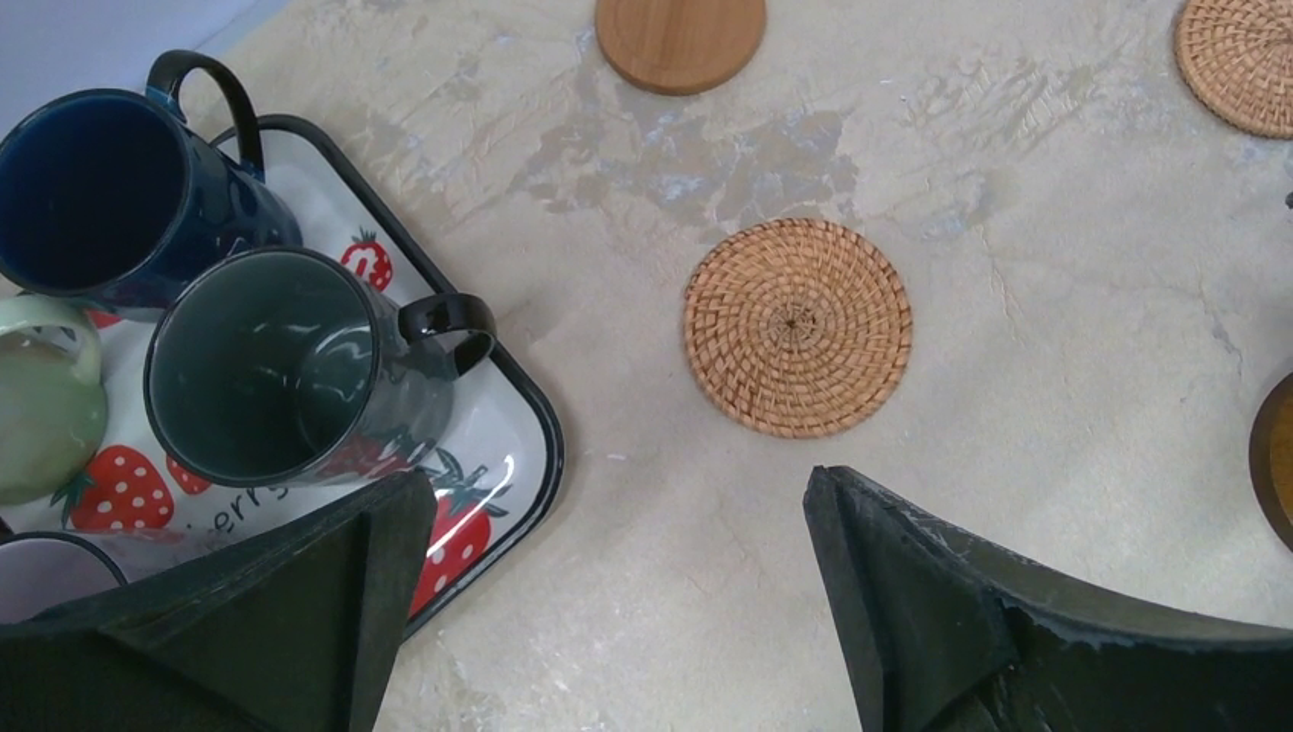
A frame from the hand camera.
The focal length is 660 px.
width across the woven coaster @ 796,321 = 10.6 cm
